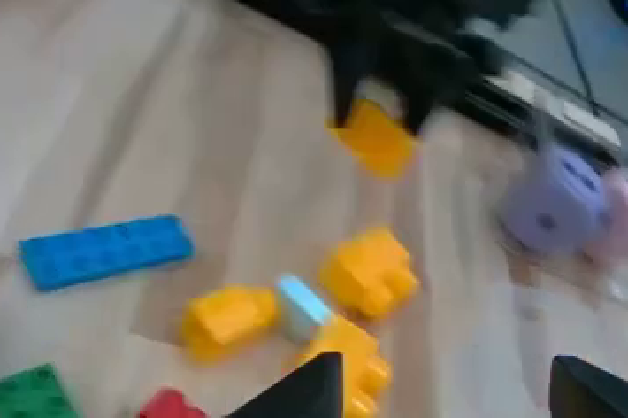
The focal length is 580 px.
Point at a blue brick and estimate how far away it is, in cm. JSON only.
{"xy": [98, 252], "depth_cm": 34.8}
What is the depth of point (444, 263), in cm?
52.5
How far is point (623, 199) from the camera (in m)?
0.606
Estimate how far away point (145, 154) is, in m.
0.422
